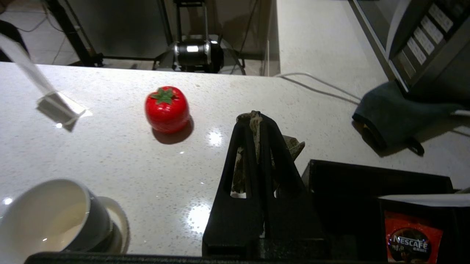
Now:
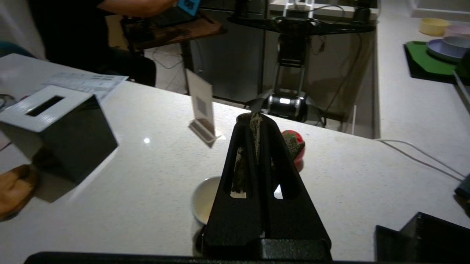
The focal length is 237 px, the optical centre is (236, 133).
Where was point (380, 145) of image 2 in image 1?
[280, 81]
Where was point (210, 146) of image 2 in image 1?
[70, 130]
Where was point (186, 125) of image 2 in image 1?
[33, 107]
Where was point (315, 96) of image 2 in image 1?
[229, 38]
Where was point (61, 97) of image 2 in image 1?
out of view
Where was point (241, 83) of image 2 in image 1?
[145, 35]
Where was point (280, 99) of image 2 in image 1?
[187, 48]
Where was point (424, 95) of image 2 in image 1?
[322, 16]
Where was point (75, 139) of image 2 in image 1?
out of view
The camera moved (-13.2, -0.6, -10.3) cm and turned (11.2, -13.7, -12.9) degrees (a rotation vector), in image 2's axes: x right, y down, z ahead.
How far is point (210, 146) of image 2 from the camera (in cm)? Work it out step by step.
Same point in image 1: (70, 130)
Lens distortion: small
Corrected for the turn = (70, 130) rotated by (-11.2, 13.7, 12.9) degrees = (142, 147)
Shift in x = 142 - 210 = -68 px
Pixels from centre = 142 - 236 = -94 px
Depth = (focal length * move right - pixels from centre * move ahead) / shift = (237 * (-13.2) - (-94) * (-10.3)) / (-68) = (-3128.4 - 968.2) / (-68) = -4096.6 / (-68) = 60.2 cm
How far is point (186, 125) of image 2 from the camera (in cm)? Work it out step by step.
Same point in image 1: (33, 107)
Lens distortion: small
Corrected for the turn = (33, 107) rotated by (-11.2, 13.7, 12.9) degrees = (122, 122)
Shift in x = 122 - 186 = -64 px
Pixels from centre = 122 - 236 = -114 px
Depth = (focal length * move right - pixels from centre * move ahead) / shift = (237 * (-13.2) - (-114) * (-10.3)) / (-64) = (-3128.4 - 1174.2) / (-64) = -4302.6 / (-64) = 67.2 cm
